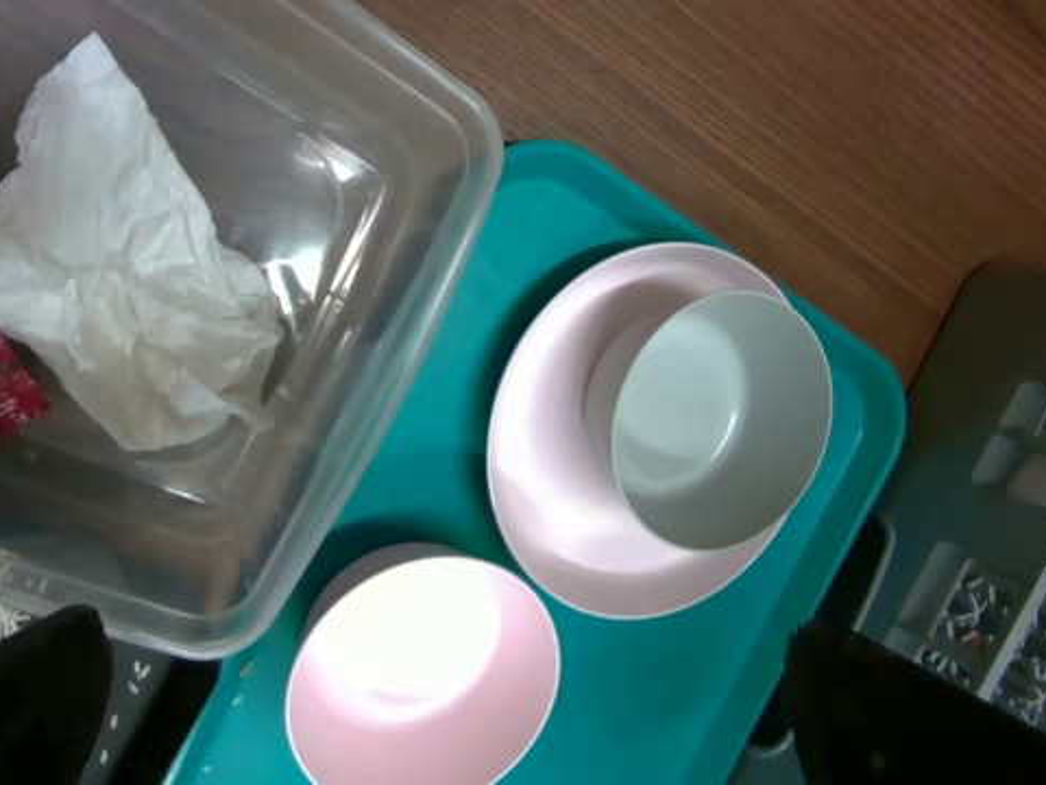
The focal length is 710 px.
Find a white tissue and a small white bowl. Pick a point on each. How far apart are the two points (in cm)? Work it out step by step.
White tissue: at (92, 264), depth ≈ 24.1 cm
Small white bowl: at (428, 663), depth ≈ 33.9 cm
Gap across the image ≈ 20.6 cm
Depth gap = 33.9 - 24.1 = 9.8 cm
Straight-line distance = √(gap across the image² + depth gap²) = √(20.6² + 9.8²) = 22.8 cm
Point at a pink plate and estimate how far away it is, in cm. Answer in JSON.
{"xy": [587, 552], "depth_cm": 35.9}
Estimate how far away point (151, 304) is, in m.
0.253
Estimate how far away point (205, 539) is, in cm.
30.0
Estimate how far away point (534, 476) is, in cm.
34.0
